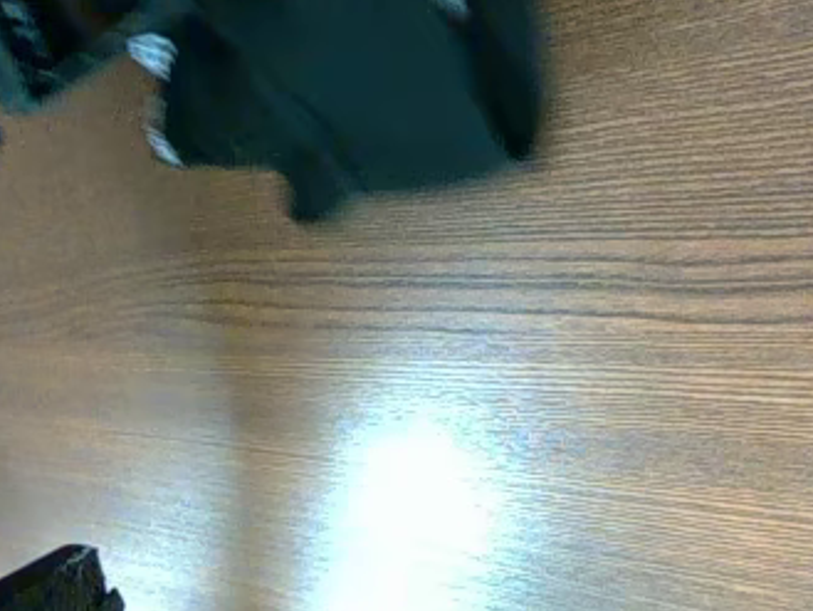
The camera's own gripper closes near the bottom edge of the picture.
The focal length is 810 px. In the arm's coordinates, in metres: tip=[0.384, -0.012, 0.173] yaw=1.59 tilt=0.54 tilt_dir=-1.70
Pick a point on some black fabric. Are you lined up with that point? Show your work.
Black fabric: at (342, 90)
Spot straight below the gripper: (788, 233)
Offset right in the picture ≈ -0.158 m
Offset up in the picture ≈ 0.035 m
Picture right, in the arm's axes = (cos(yaw), sin(yaw)) = (cos(1.59), sin(1.59)) = (-0.019, 1.000)
Picture up, in the arm's axes = (-sin(yaw), cos(yaw)) = (-1.000, -0.019)
Move = offset right × picture right + offset up × picture up = -0.158 × (-0.019, 1.000) + 0.035 × (-1.000, -0.019) = (-0.032, -0.159) m
New position = tip + move = (0.384, -0.012) + (-0.032, -0.159) = (0.352, -0.171) m
Length of the move = √((-0.032)² + (-0.159)²) = 0.162 m
Lined up (within 0.02 m)? 0.162 ≥ 0.02, so no
